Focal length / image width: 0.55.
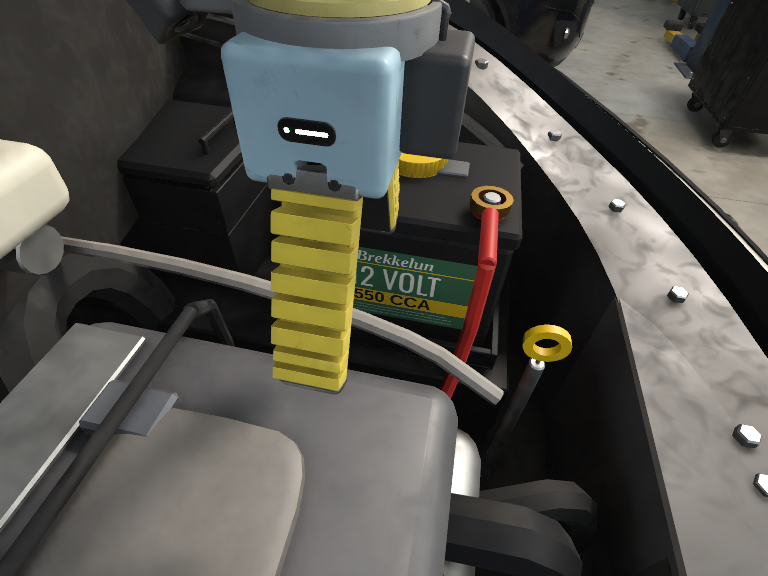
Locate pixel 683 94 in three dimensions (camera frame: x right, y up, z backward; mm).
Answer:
(1997, 1290, -2895)

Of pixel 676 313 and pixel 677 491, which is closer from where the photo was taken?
pixel 677 491

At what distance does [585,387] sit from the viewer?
487 millimetres

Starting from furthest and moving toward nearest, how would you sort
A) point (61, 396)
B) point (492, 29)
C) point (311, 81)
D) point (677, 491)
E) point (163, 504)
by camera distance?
point (492, 29) → point (677, 491) → point (61, 396) → point (163, 504) → point (311, 81)

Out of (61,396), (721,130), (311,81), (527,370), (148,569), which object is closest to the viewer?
(311,81)

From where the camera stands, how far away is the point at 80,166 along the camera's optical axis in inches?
16.91

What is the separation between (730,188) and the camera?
206.3 cm

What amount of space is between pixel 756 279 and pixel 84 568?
57.3 centimetres

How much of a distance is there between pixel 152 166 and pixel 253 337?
226 mm

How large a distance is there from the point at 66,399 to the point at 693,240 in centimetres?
61.2

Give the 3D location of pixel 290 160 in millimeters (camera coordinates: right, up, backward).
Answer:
(-31, 43, -146)

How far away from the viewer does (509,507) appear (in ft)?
0.96

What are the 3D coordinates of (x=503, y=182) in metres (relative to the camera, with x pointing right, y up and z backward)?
(0.128, 0.113, -0.465)

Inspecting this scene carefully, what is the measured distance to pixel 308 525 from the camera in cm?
24.5

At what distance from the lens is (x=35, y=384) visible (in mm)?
295

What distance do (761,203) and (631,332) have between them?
2.20m

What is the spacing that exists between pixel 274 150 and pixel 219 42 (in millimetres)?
632

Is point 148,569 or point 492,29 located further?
point 492,29

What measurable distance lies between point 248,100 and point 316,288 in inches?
2.69

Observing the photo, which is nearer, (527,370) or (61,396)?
(61,396)

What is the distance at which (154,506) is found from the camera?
0.768 feet

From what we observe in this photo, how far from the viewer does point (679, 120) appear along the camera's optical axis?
2.60 metres

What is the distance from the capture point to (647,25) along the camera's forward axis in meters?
4.11
